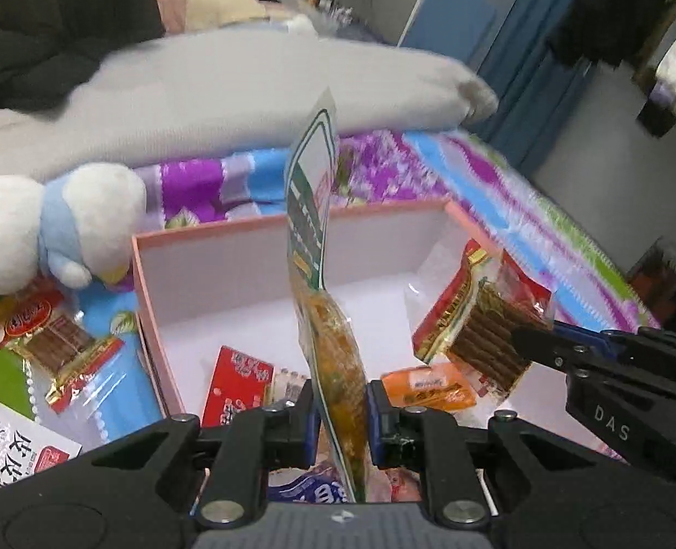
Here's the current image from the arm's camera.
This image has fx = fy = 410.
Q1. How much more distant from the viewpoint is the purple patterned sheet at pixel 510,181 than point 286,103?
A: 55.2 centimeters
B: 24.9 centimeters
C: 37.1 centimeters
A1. B

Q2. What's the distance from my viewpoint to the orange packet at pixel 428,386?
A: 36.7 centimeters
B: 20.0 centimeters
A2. A

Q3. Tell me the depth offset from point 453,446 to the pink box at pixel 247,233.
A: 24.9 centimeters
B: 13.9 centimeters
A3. A

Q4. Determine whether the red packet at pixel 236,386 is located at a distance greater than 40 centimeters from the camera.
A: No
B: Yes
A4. A

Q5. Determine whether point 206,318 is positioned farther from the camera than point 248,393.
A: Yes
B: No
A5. A

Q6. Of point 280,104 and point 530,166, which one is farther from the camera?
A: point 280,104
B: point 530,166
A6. B

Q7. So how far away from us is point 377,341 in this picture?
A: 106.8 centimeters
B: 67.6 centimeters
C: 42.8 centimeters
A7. C

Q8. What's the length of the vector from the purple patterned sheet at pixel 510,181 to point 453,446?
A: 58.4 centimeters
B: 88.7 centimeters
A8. B

